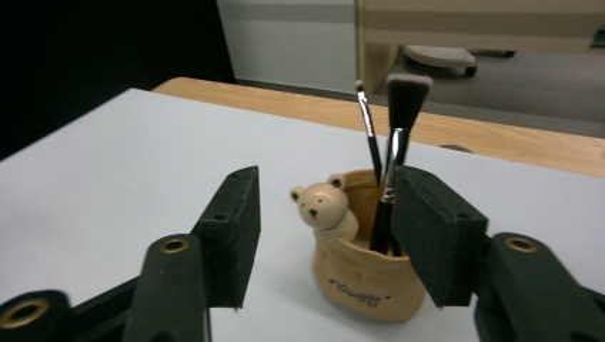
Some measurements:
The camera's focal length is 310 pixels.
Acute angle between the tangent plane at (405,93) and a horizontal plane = 72 deg
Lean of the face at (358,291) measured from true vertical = 1 deg
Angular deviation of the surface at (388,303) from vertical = 2 deg
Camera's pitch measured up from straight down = 49 deg
